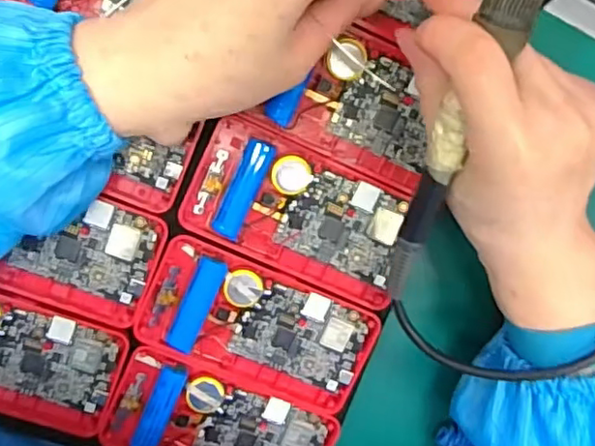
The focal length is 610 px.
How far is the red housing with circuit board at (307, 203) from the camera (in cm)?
31.3
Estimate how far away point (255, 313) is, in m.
0.317
